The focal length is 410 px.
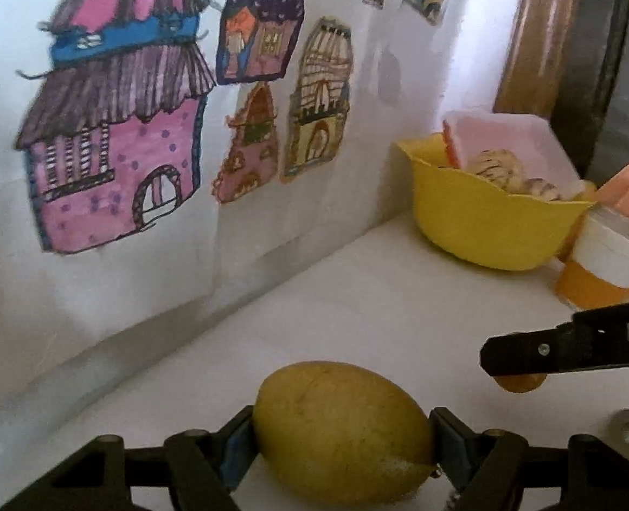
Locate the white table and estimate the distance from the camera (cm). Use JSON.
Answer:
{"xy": [397, 310], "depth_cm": 27.9}

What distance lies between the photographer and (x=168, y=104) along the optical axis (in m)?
0.137

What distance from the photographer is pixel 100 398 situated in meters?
0.161

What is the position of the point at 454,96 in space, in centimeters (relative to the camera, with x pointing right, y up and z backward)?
(17.8, 21.6, -47.9)

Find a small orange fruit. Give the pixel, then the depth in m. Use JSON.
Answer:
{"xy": [519, 383], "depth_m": 0.165}

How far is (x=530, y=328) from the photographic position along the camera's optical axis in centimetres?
28.9

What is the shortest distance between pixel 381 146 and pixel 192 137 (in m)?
0.243

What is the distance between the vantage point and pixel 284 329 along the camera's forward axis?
0.237 metres

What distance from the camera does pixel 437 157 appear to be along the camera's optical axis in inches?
16.00

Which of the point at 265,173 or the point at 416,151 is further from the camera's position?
the point at 416,151

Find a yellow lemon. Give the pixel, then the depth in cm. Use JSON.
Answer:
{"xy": [342, 432], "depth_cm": 11.1}

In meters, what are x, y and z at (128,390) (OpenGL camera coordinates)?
(-0.091, -0.061, -0.170)

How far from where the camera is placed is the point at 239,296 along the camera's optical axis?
243 mm

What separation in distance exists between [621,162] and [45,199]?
0.761 m

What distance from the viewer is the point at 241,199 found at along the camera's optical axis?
19.6 centimetres

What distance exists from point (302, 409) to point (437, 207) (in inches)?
11.03

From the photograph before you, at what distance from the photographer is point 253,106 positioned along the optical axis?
6.93 inches

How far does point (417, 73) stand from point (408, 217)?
0.561 feet

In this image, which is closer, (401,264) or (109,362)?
(109,362)

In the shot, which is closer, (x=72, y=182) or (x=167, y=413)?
(x=72, y=182)
